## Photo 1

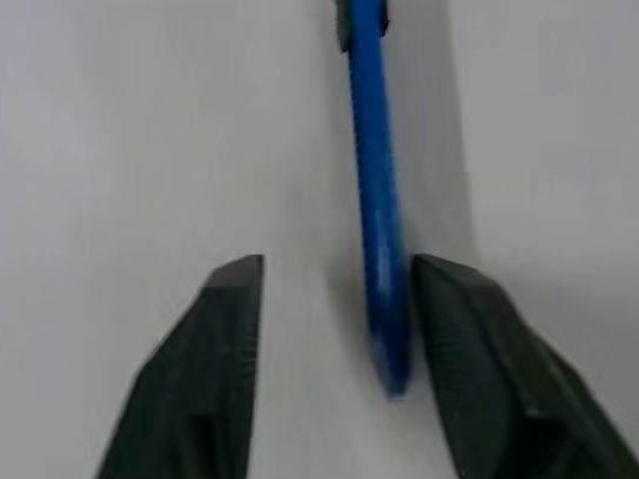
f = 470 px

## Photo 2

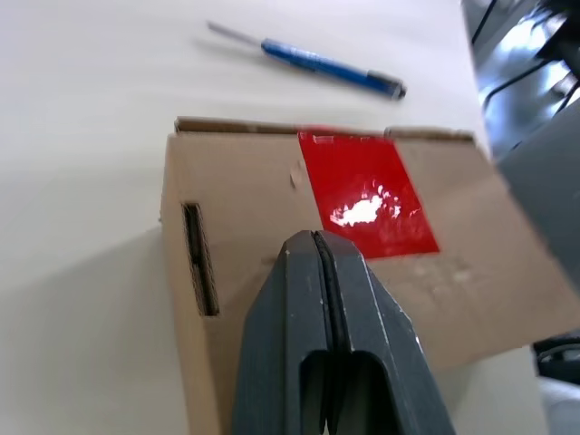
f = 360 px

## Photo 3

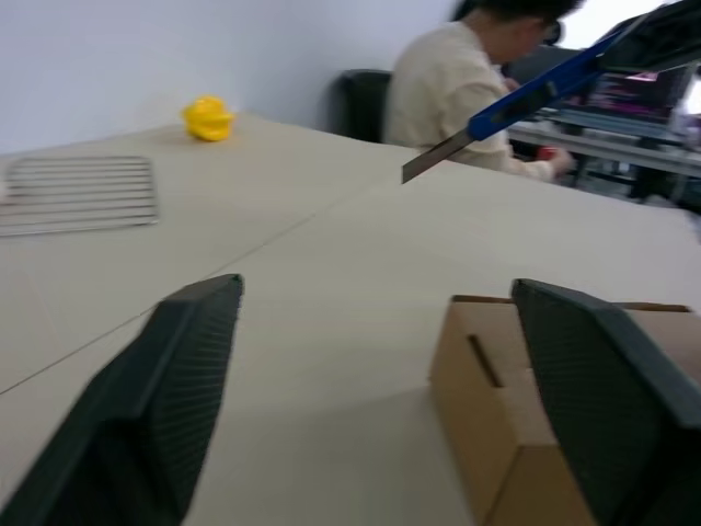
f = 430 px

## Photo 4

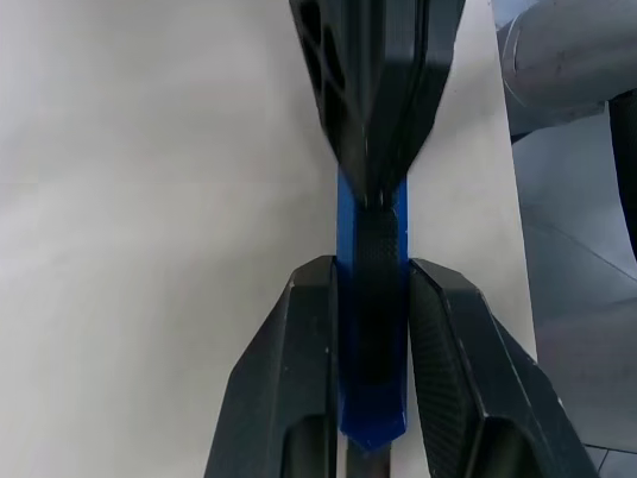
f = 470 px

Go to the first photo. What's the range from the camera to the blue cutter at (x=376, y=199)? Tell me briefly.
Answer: Somewhere near 10.5 centimetres.
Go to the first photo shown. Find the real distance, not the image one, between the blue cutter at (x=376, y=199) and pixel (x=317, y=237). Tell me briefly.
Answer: Roughly 1.8 centimetres in a straight line.
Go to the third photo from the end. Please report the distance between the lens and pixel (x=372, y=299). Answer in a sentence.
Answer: It's 6.5 centimetres away.
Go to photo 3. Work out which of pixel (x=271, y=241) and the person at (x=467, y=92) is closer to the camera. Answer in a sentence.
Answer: Pixel (x=271, y=241) is closest.
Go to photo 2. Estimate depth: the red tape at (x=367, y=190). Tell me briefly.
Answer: 12.8 centimetres, roughly.
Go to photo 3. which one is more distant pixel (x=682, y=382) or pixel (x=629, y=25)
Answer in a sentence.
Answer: That would be pixel (x=629, y=25).
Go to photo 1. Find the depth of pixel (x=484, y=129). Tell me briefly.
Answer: Roughly 10.7 centimetres from the viewpoint.
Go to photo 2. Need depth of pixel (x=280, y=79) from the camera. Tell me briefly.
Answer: Close to 22.7 centimetres.
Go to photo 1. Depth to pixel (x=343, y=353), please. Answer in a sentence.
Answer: That's 10.0 centimetres.
